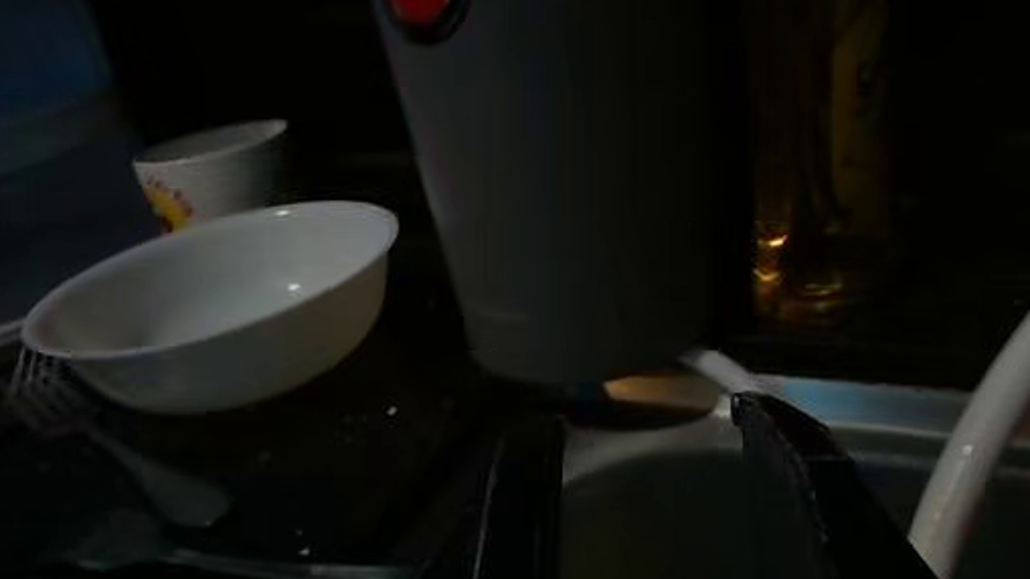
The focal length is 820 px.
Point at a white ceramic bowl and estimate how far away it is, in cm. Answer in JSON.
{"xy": [280, 268], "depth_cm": 40.7}
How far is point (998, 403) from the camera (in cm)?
17.0
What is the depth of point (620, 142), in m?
0.279
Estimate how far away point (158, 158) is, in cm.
46.2
